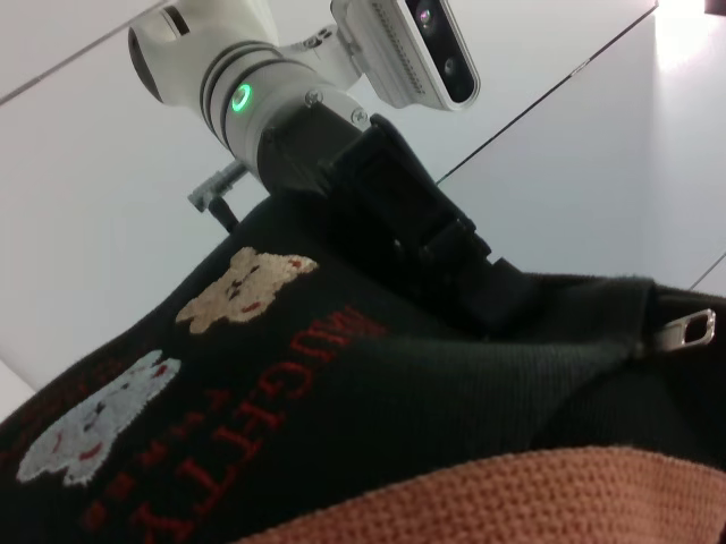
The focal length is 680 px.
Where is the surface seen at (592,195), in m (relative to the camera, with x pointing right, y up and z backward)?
(0.275, 0.097, -0.856)

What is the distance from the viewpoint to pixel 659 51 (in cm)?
103.5

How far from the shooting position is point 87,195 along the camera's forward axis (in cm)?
76.9

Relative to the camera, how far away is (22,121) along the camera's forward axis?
0.707 meters

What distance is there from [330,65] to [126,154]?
0.487 m

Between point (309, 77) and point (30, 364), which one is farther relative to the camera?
point (30, 364)

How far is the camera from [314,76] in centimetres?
32.4

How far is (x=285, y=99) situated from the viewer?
309 millimetres

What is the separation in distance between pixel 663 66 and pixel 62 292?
867 millimetres

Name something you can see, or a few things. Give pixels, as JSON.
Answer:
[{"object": "bag", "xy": [376, 397]}]

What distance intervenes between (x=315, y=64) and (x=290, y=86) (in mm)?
47

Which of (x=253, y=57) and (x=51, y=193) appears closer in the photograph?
(x=253, y=57)

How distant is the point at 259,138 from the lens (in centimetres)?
30.8

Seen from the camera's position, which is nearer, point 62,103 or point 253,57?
point 253,57

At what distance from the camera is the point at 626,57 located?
1049mm

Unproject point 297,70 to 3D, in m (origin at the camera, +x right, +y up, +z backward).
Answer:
(-0.035, 0.096, -0.326)

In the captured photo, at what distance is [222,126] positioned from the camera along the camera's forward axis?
0.345 m

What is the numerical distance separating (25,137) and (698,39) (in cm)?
91.9
